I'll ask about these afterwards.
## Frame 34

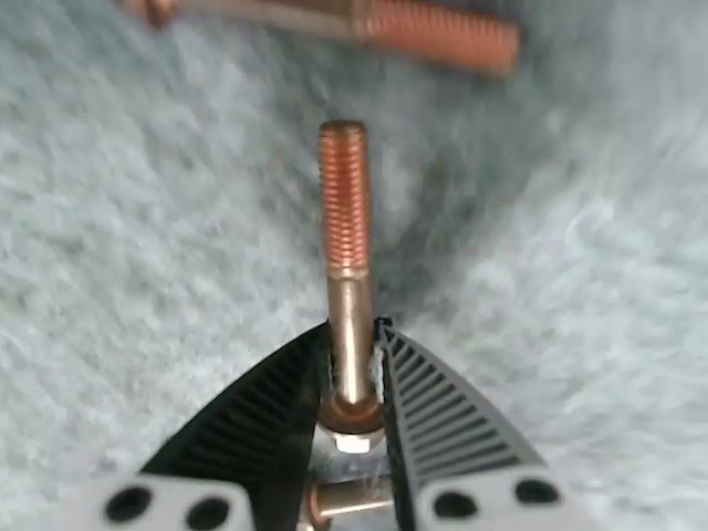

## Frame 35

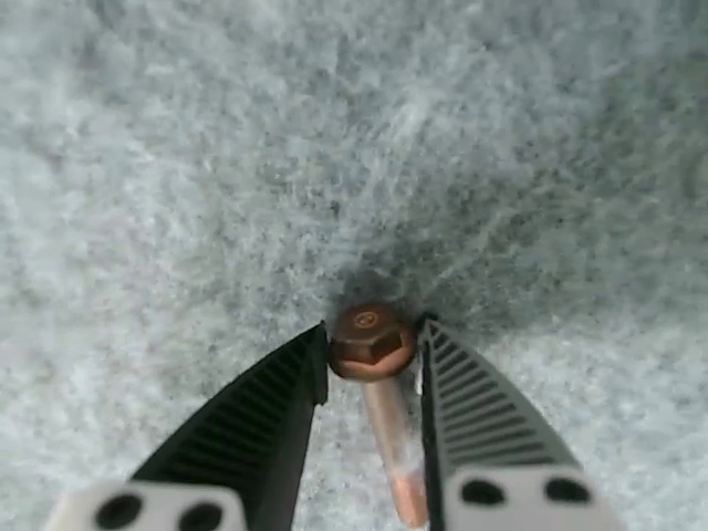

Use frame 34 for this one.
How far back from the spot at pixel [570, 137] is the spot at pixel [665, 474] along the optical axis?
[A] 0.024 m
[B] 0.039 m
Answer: [B]
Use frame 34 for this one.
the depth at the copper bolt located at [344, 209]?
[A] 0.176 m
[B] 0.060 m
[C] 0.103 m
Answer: [C]
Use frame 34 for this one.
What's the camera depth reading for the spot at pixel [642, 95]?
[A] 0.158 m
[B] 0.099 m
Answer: [B]
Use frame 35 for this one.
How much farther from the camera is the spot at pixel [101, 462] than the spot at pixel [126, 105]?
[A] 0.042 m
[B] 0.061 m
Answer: [A]
